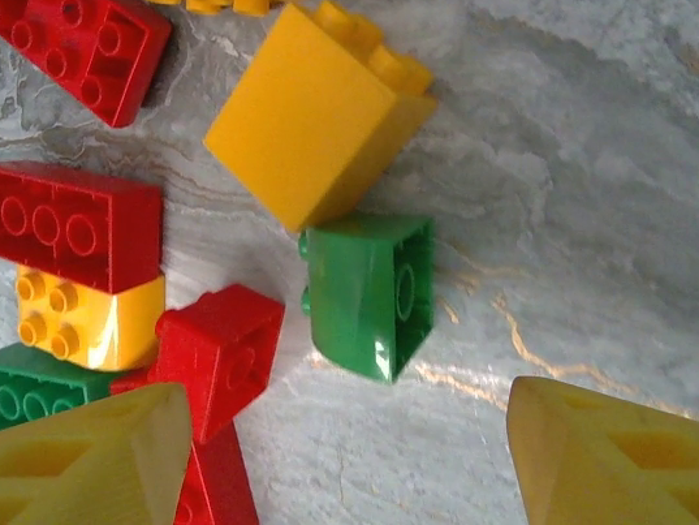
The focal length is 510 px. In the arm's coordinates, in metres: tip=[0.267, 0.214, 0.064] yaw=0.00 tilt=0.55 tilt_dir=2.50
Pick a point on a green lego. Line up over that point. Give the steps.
Green lego: pixel (369, 292)
Where the gripper would land: (385, 368)
Offset right in the image ≈ -0.003 m
Offset up in the image ≈ 0.016 m
Image right, in the arm's axes = (cos(yaw), sin(yaw)) = (cos(0.00), sin(0.00)) = (1.000, 0.000)
Image up, in the arm's axes = (-sin(yaw), cos(yaw)) = (0.000, 1.000)
Move = offset right · image right + offset up · image up = -0.003 · (1.000, 0.000) + 0.016 · (0.000, 1.000) = (-0.003, 0.016) m
Target = tip + move = (0.267, 0.214) + (-0.003, 0.016) = (0.264, 0.230) m
Length of the move = √((-0.003)² + 0.016²) = 0.016 m
Lined up before moving (within 0.02 m)? 0.016 < 0.02, so yes
